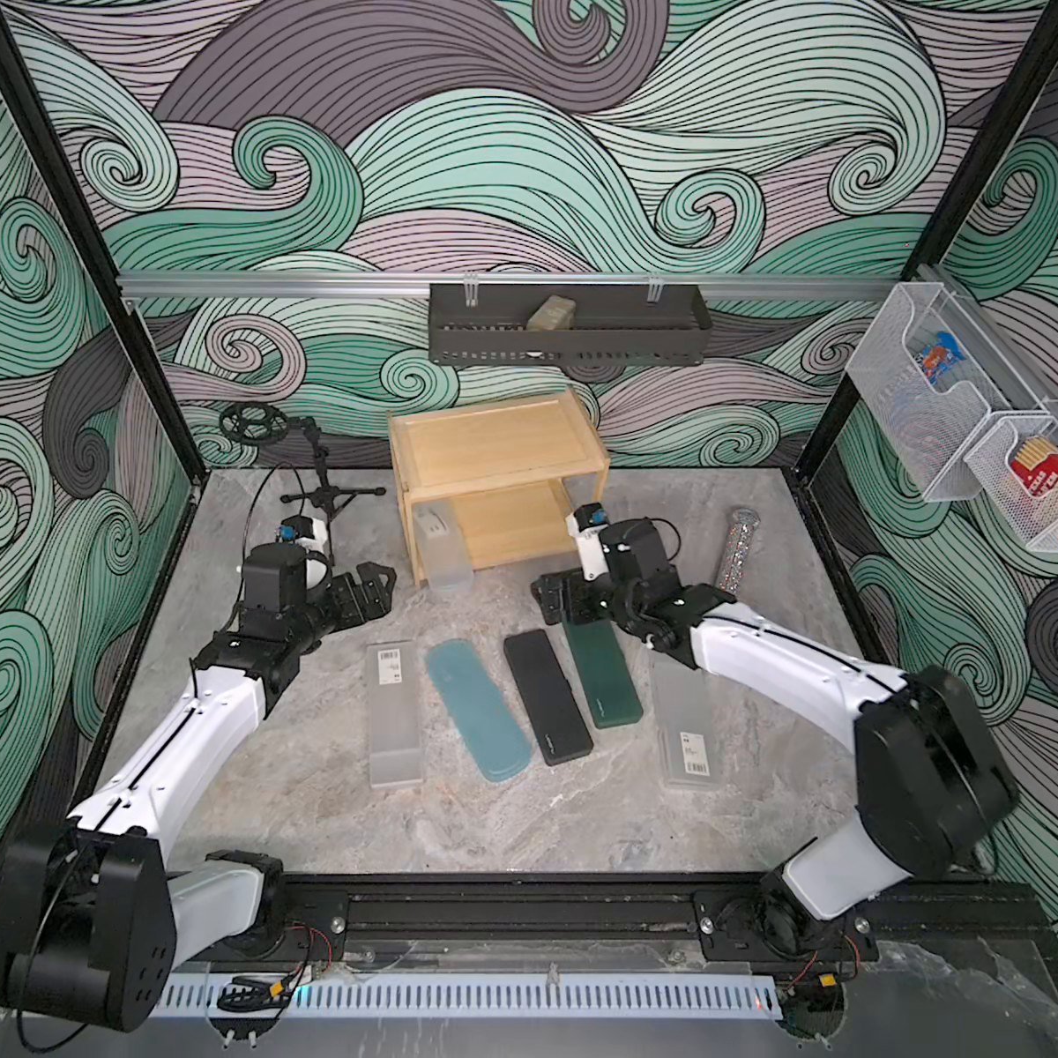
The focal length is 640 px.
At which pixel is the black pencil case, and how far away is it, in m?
(562, 731), 0.882 m
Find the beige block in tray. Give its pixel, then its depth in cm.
(555, 313), 92.8 cm
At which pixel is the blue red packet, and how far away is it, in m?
(938, 358), 0.851 m
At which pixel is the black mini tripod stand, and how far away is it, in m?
(249, 422), 0.957 m
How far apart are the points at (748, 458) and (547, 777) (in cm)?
75.7
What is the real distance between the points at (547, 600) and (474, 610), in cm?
24.8
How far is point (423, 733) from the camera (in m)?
0.897
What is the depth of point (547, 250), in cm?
95.4
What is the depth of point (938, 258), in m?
0.918
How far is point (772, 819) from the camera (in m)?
0.833
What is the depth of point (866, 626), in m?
1.077
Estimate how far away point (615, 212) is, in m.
0.908
